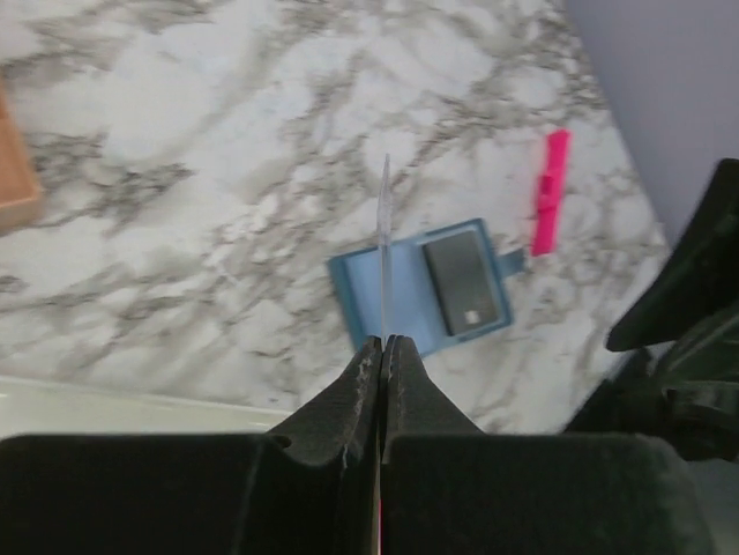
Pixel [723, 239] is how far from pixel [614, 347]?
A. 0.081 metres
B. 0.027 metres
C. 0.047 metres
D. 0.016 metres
A. 0.081 metres

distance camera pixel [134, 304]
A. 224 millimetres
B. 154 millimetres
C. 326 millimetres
C. 326 millimetres

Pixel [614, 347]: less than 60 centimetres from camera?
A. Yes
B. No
A. Yes

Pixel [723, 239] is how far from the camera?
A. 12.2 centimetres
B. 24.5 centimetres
B. 24.5 centimetres

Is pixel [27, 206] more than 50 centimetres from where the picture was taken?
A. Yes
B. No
B. No

